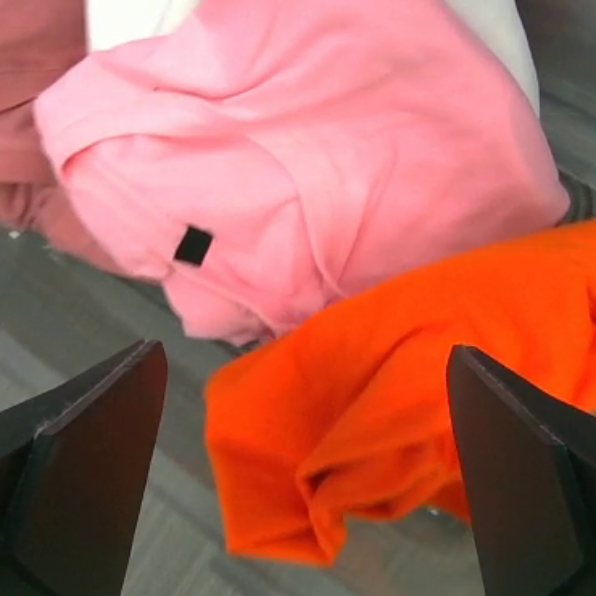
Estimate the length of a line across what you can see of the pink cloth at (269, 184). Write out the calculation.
Actual size ≈ 19.1 cm
Edges: (163, 282), (453, 17)
Apparent size = √((453 - 163)² + (282 - 17)²) = 393 px
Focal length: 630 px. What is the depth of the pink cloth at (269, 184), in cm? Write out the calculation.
Depth = focal length · actual size / apparent size = 630 · 19.1 / 393 = 30.6 cm
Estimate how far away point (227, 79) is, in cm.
27.8
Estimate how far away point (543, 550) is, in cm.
8.9
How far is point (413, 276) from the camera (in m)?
0.261
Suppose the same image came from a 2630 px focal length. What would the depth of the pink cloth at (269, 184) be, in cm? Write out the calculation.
Depth = focal length · actual size / apparent size = 2630 · 19.1 / 393 = 127.8 cm
